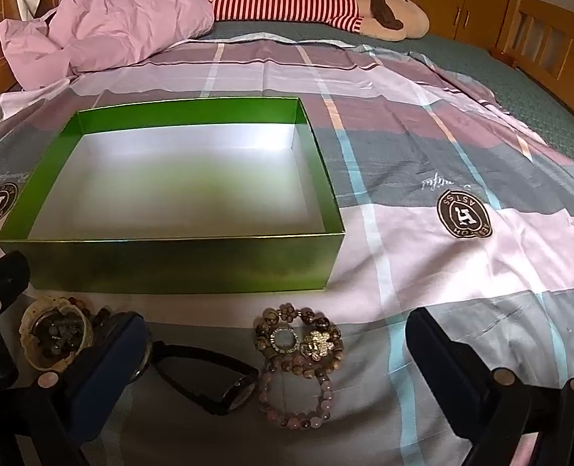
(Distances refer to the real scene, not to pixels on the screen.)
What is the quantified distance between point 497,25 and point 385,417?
1.845m

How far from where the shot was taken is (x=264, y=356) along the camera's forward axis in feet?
0.716

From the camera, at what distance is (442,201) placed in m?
0.348

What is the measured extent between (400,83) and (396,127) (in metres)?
0.187

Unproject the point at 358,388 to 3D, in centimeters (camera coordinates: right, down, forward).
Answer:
(5.3, 11.5, 20.6)

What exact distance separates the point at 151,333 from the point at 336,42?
2.564 ft

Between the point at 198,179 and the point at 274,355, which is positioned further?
the point at 198,179

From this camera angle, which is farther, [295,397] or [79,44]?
[79,44]

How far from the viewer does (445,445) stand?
173 millimetres

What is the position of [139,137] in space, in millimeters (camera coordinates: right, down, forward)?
(-201, -130, 378)

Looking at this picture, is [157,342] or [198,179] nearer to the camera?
[157,342]

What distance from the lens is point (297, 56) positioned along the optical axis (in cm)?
64.0

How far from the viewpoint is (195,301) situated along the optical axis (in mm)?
241

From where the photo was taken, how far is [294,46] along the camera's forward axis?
26.92 inches

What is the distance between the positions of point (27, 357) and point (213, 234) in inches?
7.95

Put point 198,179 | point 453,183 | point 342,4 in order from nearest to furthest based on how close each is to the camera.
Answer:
1. point 198,179
2. point 453,183
3. point 342,4

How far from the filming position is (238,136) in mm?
390

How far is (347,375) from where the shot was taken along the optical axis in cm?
21.2

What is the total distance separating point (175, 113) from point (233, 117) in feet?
0.230

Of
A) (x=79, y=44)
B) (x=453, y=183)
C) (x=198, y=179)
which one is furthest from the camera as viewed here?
(x=79, y=44)

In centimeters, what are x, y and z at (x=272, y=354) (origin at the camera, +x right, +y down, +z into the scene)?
(-1.0, 9.1, 21.9)

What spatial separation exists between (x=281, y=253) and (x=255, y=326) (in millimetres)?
65

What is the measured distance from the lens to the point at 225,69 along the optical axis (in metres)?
0.557
